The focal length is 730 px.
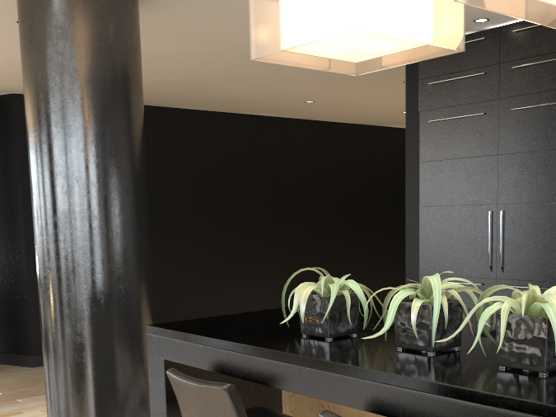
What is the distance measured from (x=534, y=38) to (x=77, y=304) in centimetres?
341

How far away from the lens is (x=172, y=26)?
5059 mm

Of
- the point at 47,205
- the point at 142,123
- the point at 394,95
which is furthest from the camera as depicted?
the point at 394,95

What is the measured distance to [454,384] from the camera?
170cm

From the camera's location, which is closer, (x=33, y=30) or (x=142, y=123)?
(x=33, y=30)

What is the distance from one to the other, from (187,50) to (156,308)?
11.6 ft

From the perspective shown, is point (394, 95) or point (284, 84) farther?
point (394, 95)

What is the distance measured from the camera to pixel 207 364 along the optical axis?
249 centimetres

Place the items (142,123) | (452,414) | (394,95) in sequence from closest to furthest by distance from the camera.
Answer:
(452,414) < (142,123) < (394,95)

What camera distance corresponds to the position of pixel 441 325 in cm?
209

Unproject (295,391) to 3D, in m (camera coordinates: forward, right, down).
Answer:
(2.13, 0.05, 0.55)

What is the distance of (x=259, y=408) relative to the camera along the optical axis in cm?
273

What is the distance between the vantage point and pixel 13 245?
7.46 meters

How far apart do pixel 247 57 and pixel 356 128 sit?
15.1 ft

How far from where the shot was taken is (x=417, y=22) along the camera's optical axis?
8.30 ft

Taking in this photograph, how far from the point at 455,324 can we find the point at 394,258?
8.88m

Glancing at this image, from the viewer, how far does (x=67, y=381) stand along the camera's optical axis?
12.0 feet

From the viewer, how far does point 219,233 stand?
8904 mm

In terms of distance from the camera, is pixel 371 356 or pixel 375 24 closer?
pixel 371 356

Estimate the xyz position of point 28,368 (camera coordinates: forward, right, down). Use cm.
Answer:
(730, -255, 163)

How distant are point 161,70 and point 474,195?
2882mm

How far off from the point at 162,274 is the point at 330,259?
2.67 meters

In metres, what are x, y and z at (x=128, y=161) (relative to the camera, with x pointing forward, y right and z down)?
(3.91, -0.79, -0.24)
